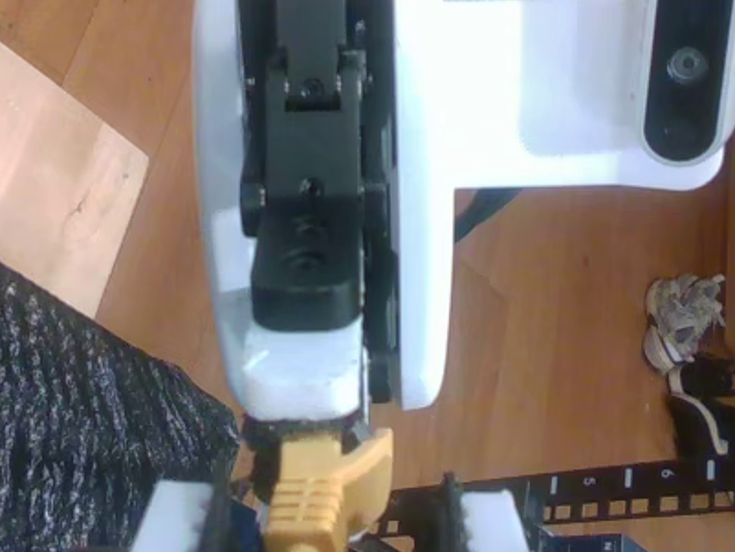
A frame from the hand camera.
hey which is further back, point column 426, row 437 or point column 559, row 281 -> Point column 559, row 281.
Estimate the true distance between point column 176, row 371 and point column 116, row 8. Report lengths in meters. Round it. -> 1.4 m.
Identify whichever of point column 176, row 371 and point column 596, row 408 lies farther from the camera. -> Point column 596, row 408.
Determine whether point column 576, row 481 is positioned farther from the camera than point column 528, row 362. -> No.
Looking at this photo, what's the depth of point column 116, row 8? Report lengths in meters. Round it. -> 1.9 m.
